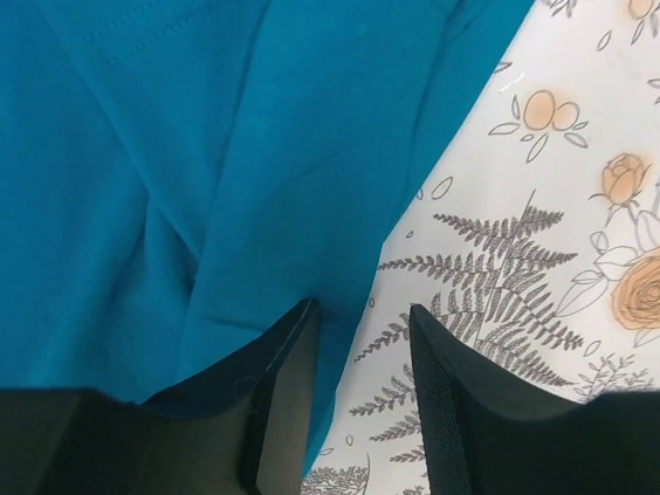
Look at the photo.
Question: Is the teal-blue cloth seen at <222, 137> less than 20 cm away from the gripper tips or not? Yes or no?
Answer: yes

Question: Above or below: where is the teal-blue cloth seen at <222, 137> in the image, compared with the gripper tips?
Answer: above

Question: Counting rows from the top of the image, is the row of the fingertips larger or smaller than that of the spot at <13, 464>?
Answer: smaller

